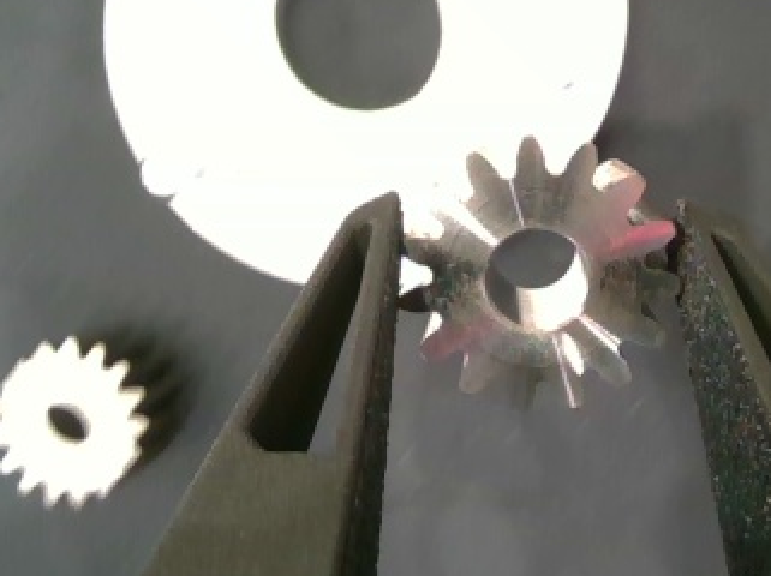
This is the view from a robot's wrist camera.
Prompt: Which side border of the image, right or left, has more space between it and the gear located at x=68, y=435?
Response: right

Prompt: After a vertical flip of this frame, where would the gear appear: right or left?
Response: left

